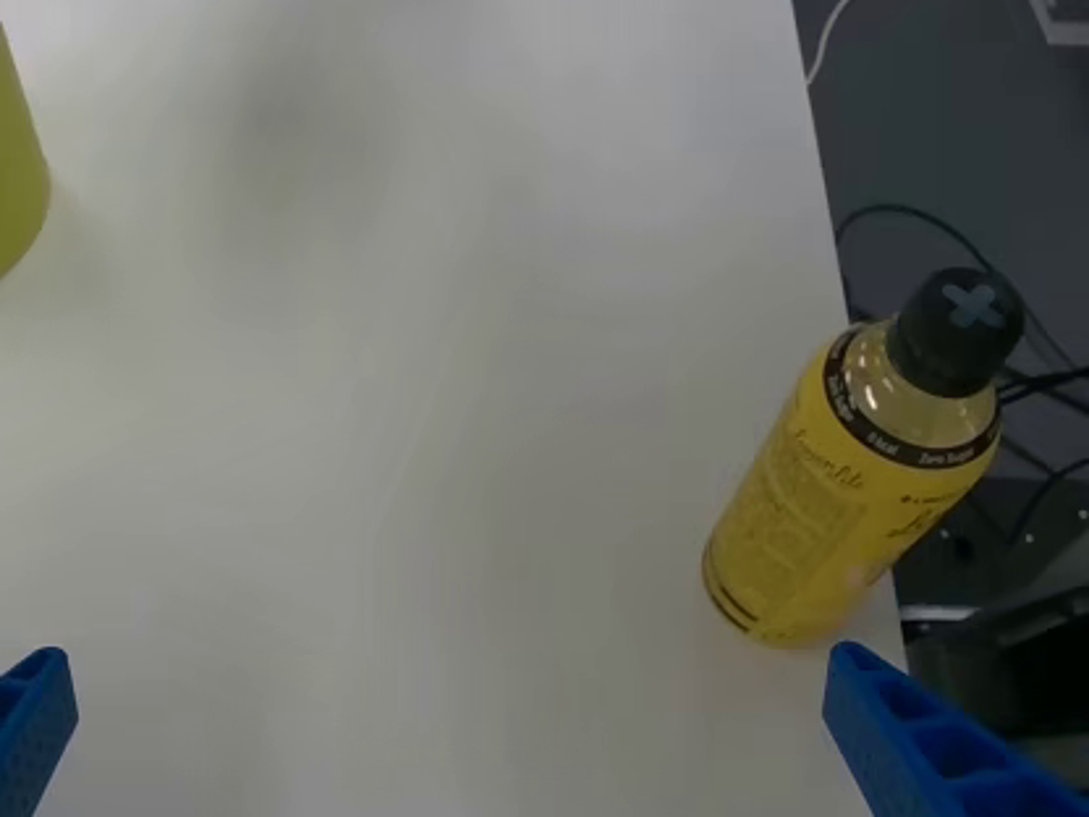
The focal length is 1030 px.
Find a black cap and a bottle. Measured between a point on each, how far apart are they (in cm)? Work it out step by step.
Black cap: pixel (956, 328), depth ≈ 27.8 cm
Bottle: pixel (873, 443), depth ≈ 30.7 cm
Gap in the image plane ≈ 3.5 cm
Depth gap = 30.7 − 27.8 = 2.9 cm
Straight-line distance = √(gap in the image plane² + depth gap²) = √(3.5² + 2.9²) = 4.5 cm
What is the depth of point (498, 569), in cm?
45.7
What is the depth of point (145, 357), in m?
0.517
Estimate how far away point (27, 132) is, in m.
0.530
